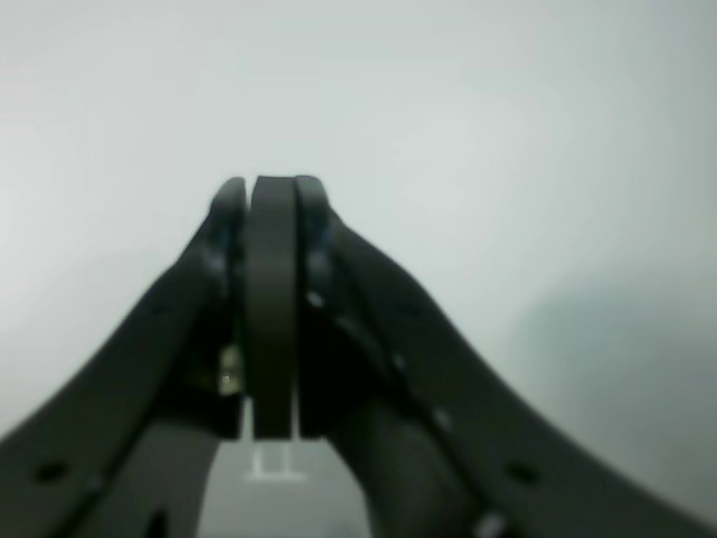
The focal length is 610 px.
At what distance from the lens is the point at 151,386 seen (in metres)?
0.068

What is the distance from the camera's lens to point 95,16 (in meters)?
0.180

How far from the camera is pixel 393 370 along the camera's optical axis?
72 mm

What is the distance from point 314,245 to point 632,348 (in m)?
0.111

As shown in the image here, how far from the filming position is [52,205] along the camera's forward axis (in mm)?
177

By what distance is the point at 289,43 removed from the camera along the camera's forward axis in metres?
0.177

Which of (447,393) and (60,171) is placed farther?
(60,171)

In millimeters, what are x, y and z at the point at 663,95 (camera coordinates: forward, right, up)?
(172, 83, 48)

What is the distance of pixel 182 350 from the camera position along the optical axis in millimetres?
75

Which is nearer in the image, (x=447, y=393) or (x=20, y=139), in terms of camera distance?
(x=447, y=393)

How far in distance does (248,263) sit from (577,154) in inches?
4.54

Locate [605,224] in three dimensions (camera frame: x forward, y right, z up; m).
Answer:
(0.169, 0.066, 0.012)

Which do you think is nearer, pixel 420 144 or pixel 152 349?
pixel 152 349

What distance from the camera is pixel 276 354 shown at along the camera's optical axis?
0.297 feet

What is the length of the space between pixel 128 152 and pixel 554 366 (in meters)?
0.135

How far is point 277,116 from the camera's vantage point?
0.176m

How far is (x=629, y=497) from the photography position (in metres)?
0.058

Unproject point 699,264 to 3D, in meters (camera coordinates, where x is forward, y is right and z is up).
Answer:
(0.168, 0.090, 0.001)

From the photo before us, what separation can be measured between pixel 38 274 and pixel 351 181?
9.6 cm

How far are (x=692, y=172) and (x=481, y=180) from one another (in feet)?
0.184

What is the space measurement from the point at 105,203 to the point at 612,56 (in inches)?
5.90
